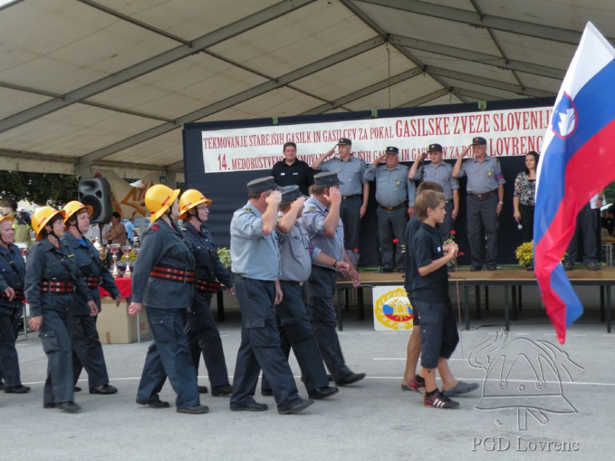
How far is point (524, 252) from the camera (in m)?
10.867
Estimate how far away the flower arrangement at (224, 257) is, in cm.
1162.5
